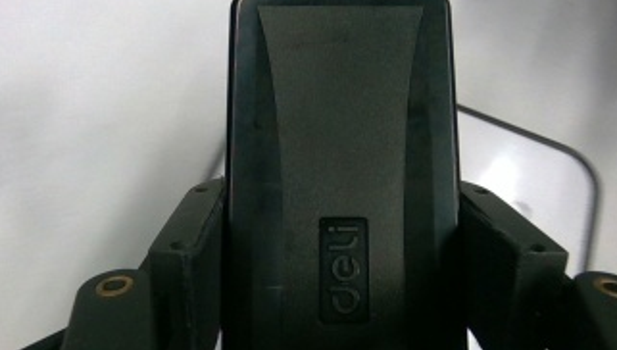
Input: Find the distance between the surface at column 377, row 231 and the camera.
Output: around 7.7 cm
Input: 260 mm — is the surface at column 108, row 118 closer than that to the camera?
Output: yes
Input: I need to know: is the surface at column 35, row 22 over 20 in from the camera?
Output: no
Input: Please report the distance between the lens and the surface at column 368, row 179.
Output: around 7.9 cm
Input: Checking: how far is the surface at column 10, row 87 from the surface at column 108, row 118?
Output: around 5.0 cm
